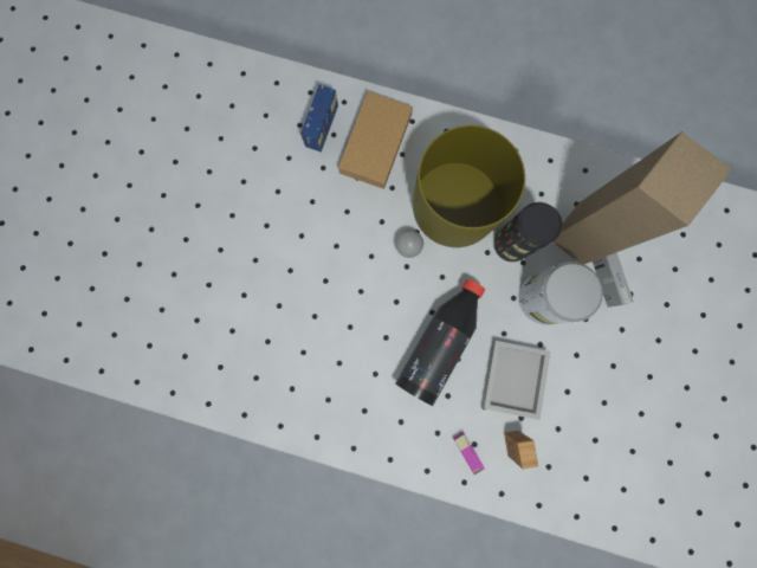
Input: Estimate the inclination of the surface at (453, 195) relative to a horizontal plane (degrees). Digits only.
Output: 0
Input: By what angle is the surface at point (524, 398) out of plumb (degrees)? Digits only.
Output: 90
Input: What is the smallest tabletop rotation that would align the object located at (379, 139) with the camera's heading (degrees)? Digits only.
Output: 21
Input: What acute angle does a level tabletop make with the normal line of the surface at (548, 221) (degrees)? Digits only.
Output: 90
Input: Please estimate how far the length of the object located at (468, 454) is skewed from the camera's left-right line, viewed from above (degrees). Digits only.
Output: 60
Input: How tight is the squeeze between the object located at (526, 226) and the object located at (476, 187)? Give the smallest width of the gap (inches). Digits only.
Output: 0.3
